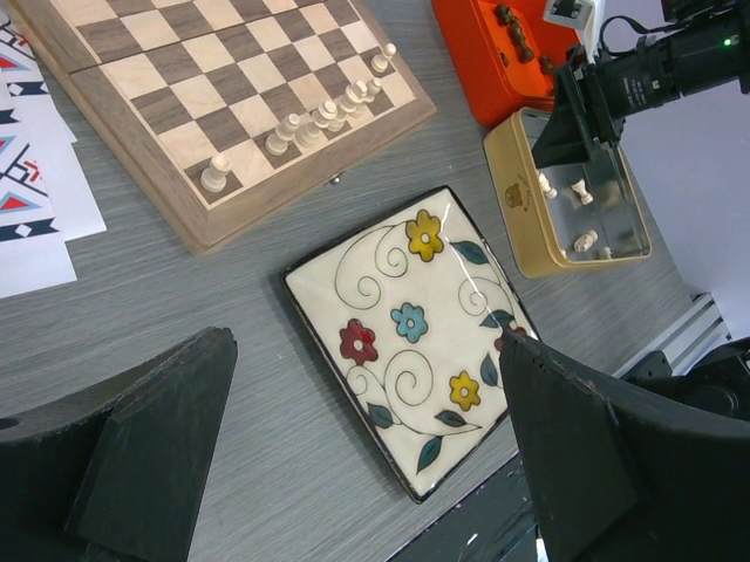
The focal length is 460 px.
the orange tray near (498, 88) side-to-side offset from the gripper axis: 142 millimetres right
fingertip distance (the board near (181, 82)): 287 millimetres
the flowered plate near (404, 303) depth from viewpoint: 405 millimetres
